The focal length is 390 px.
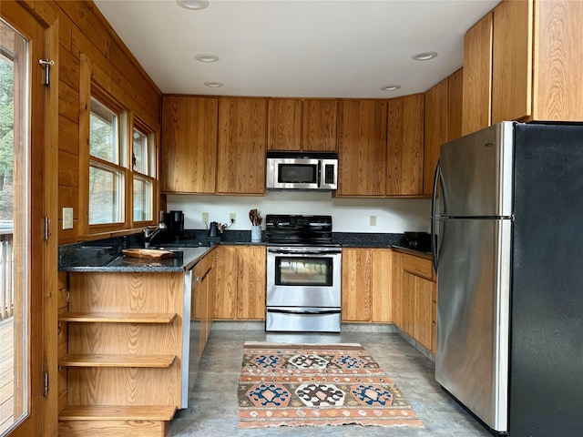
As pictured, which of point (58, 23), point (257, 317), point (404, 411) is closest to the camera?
point (58, 23)

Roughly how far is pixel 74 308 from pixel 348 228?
2941mm

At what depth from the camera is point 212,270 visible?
347 cm

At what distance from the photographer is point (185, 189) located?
3.94 meters

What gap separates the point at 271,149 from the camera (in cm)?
394

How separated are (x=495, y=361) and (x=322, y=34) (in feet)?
7.01

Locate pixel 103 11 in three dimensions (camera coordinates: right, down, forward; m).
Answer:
(-1.09, -1.21, 2.26)

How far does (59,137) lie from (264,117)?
7.60 ft

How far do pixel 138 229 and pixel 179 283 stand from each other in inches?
50.4

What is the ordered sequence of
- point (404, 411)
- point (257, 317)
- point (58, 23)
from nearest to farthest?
point (58, 23), point (404, 411), point (257, 317)

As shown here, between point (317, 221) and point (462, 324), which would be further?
point (317, 221)

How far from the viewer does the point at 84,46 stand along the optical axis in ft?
7.03

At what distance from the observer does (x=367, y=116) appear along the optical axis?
13.0 ft

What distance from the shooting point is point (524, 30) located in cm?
192

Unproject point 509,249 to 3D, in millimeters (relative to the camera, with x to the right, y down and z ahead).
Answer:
(1043, 150, 1858)

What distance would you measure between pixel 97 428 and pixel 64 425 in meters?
0.15

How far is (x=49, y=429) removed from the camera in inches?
71.7

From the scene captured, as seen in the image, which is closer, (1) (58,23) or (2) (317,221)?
(1) (58,23)

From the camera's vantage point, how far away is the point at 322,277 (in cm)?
382

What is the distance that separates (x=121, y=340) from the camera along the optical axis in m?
2.03

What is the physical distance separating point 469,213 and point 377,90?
6.55 feet

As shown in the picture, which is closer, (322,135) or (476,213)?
(476,213)

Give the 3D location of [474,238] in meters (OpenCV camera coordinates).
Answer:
(0.96, 0.10, 2.04)
